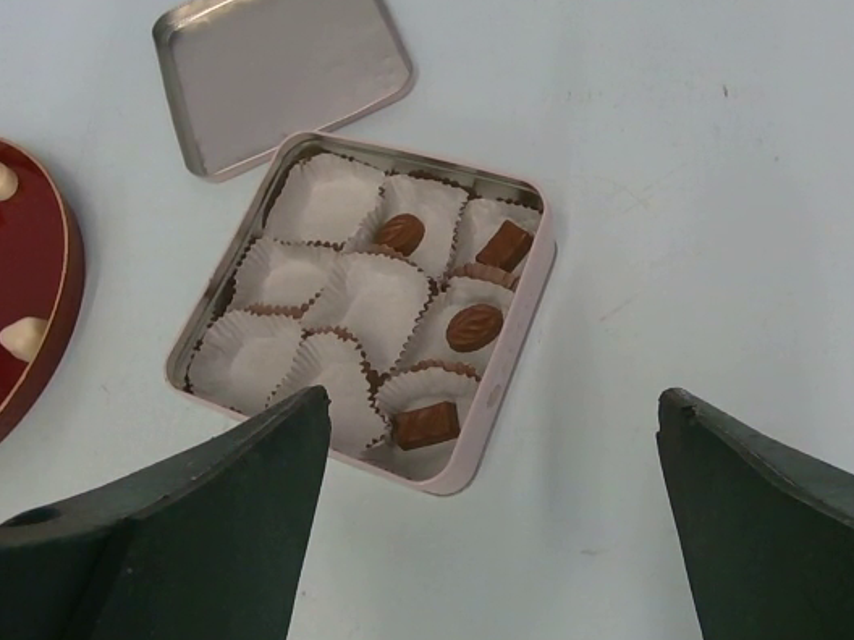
For a grab at the centre of this view, which way should the robot correct to get the paper cup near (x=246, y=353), right or left?
1) left
2) right
=> 1)
Is the paper cup lost if only the left half of the frame is kept?
1) yes
2) no
=> 2)
